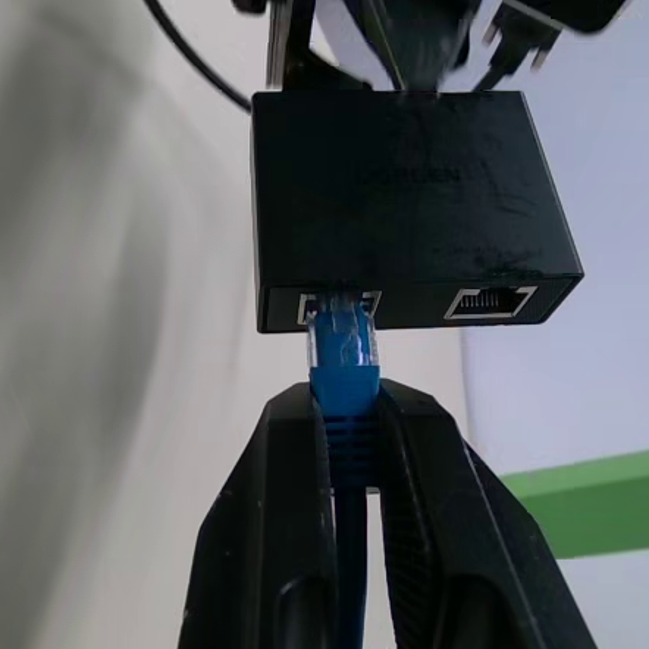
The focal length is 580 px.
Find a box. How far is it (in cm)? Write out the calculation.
Pixel: (410, 188)
Opposite edges: (255, 214), (561, 206)
Span in pixels = sqrt((561 - 255)**2 + (214 - 206)**2) = 306 px
True span ~ 6.0 cm
Distance from the camera = focal length * true span / span in pixels = 580 * 6.0 / 306 = 11.4 cm
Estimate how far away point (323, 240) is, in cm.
10.6
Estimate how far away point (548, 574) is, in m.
0.062
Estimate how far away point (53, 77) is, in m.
0.210
